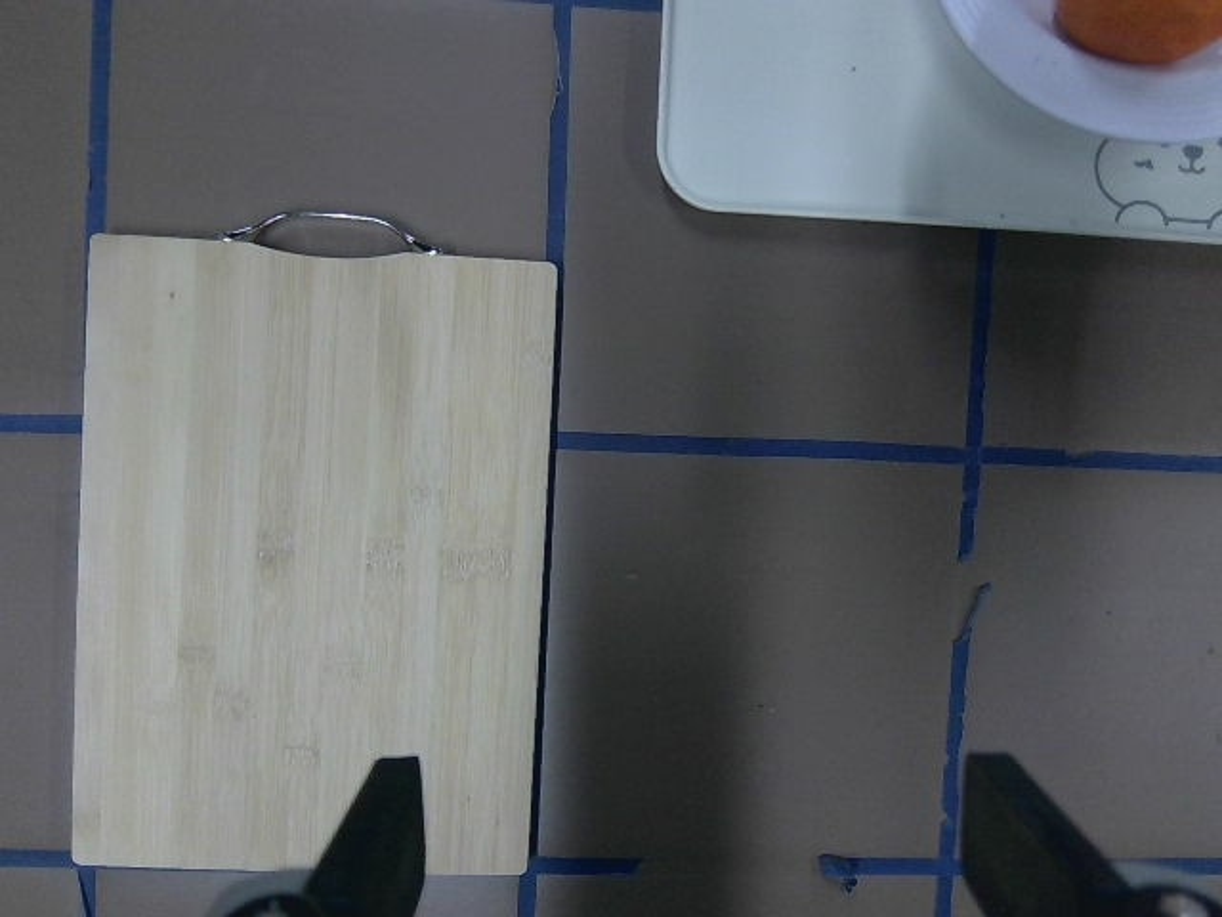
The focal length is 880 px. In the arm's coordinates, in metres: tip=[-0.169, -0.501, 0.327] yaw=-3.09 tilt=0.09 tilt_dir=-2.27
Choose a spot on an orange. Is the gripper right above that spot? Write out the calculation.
Orange: at (1121, 29)
Spot straight below the gripper: (603, 541)
Error right in the image ≈ 0.252 m
Error up in the image ≈ 0.254 m
Image right, in the arm's axes = (cos(yaw), sin(yaw)) = (cos(-3.09), sin(-3.09)) = (-0.999, -0.052)
Image up, in the arm's axes = (-sin(yaw), cos(yaw)) = (0.052, -0.999)
Move = error right × image right + error up × image up = 0.252 × (-0.999, -0.052) + 0.254 × (0.052, -0.999) = (-0.239, -0.267) m
Target = tip + move = (-0.169, -0.501) + (-0.239, -0.267) = (-0.408, -0.768) m
Length of the move = √((-0.239)² + (-0.267)²) = 0.358 m
Lined up (within 0.02 m)? 0.358 ≥ 0.02, so no
